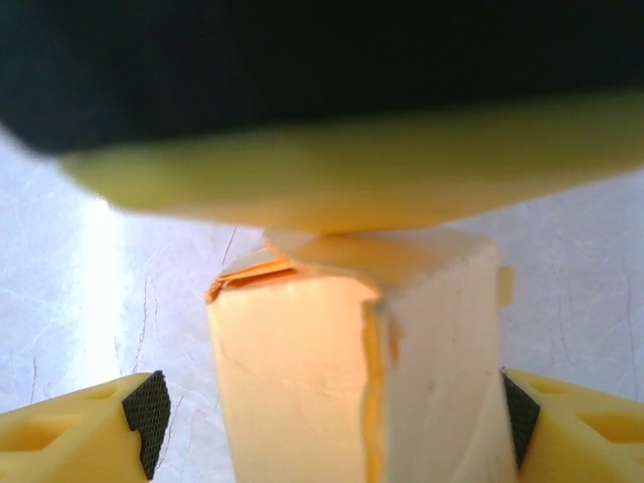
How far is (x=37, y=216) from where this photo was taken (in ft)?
0.521

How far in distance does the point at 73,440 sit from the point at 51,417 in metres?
0.011

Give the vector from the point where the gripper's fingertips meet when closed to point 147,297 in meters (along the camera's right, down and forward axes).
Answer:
(-0.071, -0.013, 0.069)

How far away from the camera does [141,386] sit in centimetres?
8.1

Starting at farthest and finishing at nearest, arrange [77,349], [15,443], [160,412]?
[77,349] → [160,412] → [15,443]

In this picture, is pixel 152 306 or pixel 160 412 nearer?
pixel 160 412

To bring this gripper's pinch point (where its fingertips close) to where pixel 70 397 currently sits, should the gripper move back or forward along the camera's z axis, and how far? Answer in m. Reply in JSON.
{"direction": "back", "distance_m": 0.017}

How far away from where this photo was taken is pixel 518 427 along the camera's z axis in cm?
7.8

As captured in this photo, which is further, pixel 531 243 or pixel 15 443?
pixel 531 243

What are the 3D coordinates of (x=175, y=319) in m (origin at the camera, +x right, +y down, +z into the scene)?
(-0.058, 0.031, 0.162)

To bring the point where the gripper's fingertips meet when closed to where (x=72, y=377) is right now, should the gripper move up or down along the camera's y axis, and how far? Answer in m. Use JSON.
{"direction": "down", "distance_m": 0.020}

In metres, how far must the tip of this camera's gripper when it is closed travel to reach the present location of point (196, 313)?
0.087

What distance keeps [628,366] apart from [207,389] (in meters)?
0.182

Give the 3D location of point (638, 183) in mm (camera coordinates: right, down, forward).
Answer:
(140, -26, 171)

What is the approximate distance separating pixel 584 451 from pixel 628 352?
5.88 inches

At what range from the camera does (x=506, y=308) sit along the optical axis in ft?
0.556

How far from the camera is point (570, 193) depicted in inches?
6.68

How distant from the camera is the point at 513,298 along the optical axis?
0.554 ft

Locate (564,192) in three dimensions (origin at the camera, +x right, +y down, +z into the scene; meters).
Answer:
(0.106, -0.022, 0.169)

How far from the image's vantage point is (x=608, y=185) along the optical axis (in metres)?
0.170

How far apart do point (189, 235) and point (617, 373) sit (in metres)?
0.194

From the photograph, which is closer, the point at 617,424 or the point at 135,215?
the point at 617,424

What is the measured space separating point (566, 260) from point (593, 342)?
1.51 inches

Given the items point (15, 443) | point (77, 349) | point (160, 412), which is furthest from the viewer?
point (77, 349)

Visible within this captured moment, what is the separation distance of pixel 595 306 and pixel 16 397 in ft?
0.808

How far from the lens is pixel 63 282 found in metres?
0.160

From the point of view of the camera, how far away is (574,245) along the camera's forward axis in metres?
0.170
